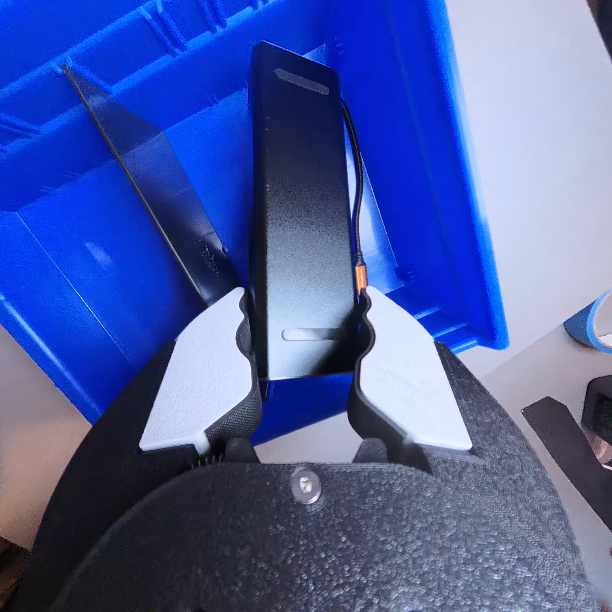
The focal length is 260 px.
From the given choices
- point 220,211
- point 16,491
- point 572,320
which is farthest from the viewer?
point 16,491

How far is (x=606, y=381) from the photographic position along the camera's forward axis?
0.973 ft

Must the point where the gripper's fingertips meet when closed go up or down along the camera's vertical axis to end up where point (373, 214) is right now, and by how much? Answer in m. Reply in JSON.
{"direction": "up", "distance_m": 0.066}

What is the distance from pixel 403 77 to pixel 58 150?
0.20 meters

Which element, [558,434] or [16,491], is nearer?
[16,491]

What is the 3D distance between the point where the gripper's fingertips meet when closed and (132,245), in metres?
0.16

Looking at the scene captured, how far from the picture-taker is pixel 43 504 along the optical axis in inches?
11.92

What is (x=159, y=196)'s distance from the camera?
0.15 m

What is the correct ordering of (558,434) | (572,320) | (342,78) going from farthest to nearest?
(558,434)
(572,320)
(342,78)

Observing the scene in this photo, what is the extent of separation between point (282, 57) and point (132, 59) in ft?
0.24

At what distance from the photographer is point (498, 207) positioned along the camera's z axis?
211 mm

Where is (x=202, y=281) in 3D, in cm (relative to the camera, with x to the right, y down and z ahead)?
(-6.2, -1.4, 15.4)

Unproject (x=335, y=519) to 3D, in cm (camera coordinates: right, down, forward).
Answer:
(0.5, 3.8, 4.5)

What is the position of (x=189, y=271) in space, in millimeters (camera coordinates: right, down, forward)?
(-65, -20, 145)

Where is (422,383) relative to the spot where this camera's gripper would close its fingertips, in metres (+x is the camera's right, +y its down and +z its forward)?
(0.034, 0.031, -0.069)

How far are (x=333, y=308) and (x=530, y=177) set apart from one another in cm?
21.4

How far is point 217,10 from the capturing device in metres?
0.12

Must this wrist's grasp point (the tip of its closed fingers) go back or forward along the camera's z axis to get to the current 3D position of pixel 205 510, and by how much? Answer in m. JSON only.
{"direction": "back", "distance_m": 0.098}

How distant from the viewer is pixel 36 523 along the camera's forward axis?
312 millimetres

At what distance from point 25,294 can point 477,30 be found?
1.202 feet

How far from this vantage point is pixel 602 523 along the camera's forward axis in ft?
1.29

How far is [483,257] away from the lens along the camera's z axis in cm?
12.0

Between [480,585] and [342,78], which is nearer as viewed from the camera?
[480,585]

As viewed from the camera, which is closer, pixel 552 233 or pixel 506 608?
pixel 506 608

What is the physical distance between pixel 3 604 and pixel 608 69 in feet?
3.10

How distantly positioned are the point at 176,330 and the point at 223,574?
8.85 inches

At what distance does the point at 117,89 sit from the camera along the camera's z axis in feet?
0.45
